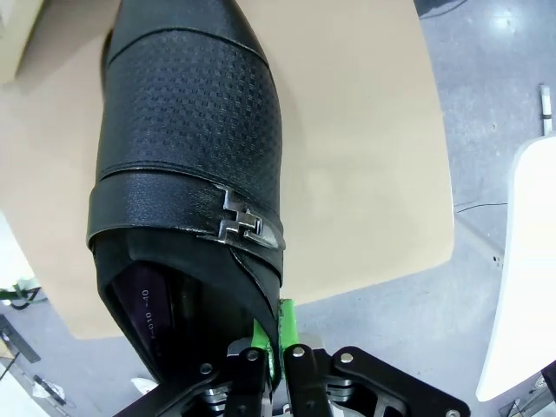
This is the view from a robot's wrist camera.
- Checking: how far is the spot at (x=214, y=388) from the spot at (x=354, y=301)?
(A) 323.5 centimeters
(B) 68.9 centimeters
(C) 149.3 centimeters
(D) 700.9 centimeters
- C
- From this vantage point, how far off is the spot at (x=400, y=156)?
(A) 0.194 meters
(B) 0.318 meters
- B
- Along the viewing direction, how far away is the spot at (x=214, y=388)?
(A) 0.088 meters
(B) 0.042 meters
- A
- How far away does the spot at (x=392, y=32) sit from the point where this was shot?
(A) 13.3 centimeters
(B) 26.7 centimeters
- B
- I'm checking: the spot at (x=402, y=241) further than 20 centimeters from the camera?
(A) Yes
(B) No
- A
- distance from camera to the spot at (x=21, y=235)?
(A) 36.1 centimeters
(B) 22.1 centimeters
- A
